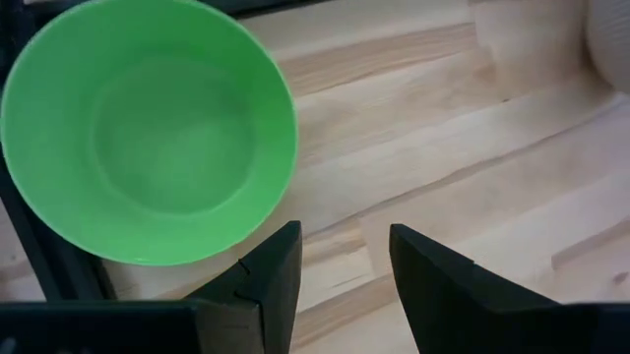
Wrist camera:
Question: In the wrist view, how should the gripper be shifted to sit in line with the bright green round plastic bowl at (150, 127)?
1: right by 0.107 meters; up by 0.021 meters
2: right by 0.107 meters; down by 0.021 meters
3: left by 0.107 meters; down by 0.021 meters
4: left by 0.107 meters; up by 0.021 meters
Answer: 4

Question: How far ahead along the tool axis is the bright green round plastic bowl from the TCP?
1: 0.156 meters
2: 0.086 meters
3: 0.282 meters
4: 0.047 meters
Answer: 2

